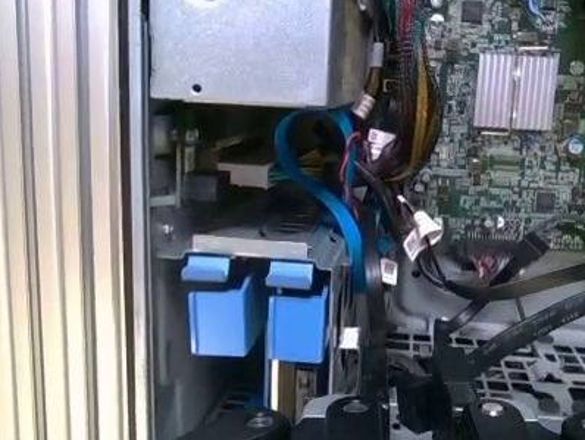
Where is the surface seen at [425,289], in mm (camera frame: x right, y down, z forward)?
(84, 44, 363)

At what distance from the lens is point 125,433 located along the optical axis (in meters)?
0.436

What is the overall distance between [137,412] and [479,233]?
8.24 inches

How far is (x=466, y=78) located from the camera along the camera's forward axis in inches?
12.51

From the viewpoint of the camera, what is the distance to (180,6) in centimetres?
19.8

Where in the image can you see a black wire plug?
[415, 399]

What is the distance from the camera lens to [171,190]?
23.6cm

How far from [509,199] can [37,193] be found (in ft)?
1.003

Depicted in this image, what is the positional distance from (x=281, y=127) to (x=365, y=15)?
7.0cm

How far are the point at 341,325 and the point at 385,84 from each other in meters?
0.144

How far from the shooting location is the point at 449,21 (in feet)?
1.027

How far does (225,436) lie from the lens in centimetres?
10.6

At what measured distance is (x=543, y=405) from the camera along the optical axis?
28.0cm

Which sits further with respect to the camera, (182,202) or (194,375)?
(194,375)

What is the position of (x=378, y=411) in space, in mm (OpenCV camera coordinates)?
(17, 37, 113)

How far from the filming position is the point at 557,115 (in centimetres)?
31.3

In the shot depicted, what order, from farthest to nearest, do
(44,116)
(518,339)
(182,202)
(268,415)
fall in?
1. (44,116)
2. (182,202)
3. (518,339)
4. (268,415)

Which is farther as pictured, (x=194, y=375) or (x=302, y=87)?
(x=194, y=375)
